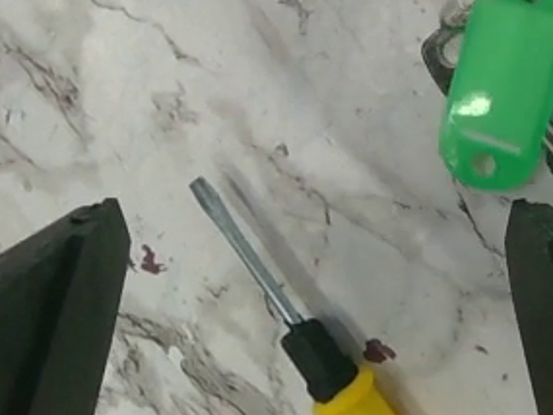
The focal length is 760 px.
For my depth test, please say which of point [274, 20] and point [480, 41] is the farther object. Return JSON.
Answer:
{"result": "point [274, 20]"}
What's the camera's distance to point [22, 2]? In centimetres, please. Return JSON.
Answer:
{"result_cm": 23.5}
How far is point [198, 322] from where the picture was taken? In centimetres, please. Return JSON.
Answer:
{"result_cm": 24.6}
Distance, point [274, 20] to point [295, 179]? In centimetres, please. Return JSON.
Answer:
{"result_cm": 4.3}
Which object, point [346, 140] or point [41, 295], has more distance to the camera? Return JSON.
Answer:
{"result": "point [346, 140]"}
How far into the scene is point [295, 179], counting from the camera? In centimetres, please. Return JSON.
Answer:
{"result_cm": 20.4}
